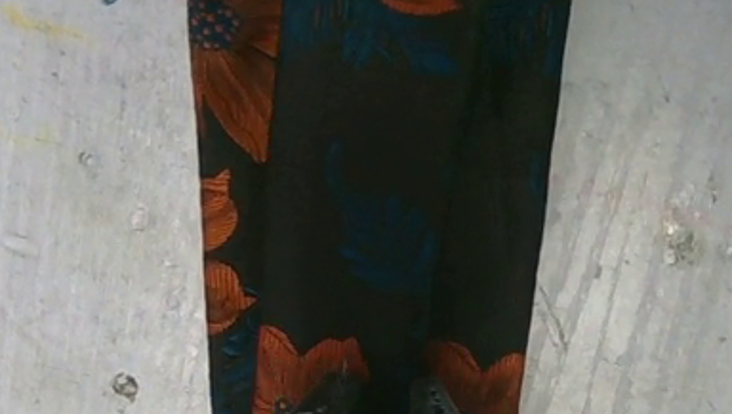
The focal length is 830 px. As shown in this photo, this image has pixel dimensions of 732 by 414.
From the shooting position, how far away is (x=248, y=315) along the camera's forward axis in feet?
0.490

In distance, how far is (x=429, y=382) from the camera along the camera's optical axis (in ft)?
0.444

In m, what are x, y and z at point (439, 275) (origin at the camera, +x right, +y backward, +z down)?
(0.013, -0.145, 0.012)

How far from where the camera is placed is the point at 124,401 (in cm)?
16.0

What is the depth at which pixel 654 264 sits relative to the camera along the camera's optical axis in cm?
15.0

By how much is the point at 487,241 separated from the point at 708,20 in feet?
0.178

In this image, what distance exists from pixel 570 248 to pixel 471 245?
2.0 centimetres

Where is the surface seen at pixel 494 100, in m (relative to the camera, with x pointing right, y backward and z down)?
(0.022, -0.142, -0.018)

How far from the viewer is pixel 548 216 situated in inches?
5.92

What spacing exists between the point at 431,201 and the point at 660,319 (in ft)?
0.166

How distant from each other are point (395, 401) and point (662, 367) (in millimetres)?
52

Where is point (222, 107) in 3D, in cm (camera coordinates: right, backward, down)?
(-2.4, -14.4, -1.6)

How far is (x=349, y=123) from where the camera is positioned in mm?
140

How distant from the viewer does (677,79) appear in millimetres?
146

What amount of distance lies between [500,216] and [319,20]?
1.77 inches

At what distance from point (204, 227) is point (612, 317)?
0.252 ft

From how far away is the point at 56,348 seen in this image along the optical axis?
15.9cm

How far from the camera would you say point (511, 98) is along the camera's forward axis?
0.469ft

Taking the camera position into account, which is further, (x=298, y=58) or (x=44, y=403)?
(x=44, y=403)
